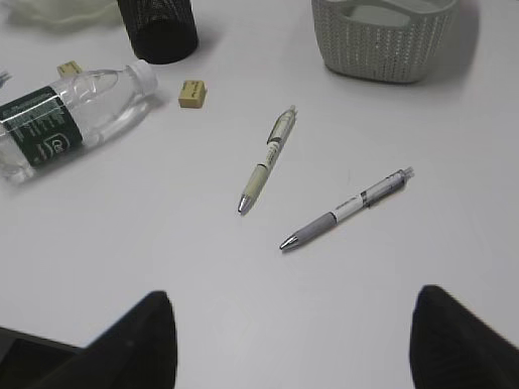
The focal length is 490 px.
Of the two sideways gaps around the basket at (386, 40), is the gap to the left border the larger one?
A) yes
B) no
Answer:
A
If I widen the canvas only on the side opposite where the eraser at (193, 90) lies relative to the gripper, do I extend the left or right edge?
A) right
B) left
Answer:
A
